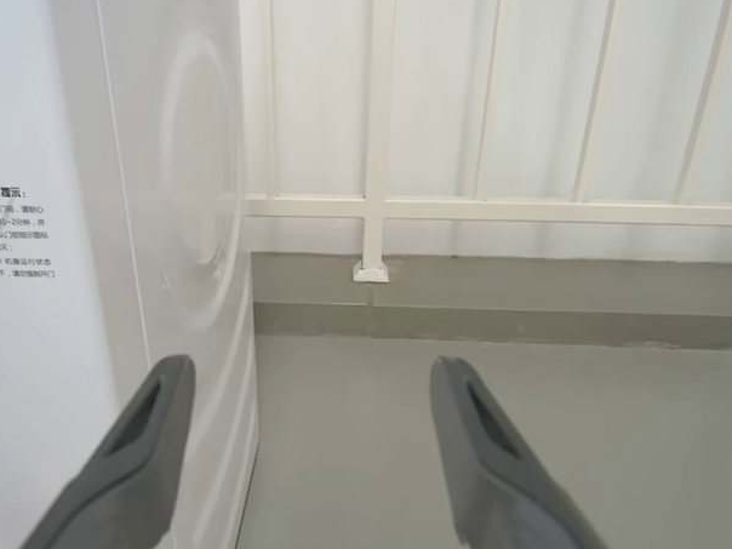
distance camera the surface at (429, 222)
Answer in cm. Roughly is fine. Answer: Around 144 centimeters.
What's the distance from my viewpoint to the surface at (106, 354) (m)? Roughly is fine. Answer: Looks like 0.31 meters.
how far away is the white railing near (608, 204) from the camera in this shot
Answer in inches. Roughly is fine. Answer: The depth is 51 inches.
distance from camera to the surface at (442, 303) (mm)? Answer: The camera is 1225 millimeters from the surface at (442, 303).
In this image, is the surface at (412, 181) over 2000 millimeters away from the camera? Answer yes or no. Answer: no
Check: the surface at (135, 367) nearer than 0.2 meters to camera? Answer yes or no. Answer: no
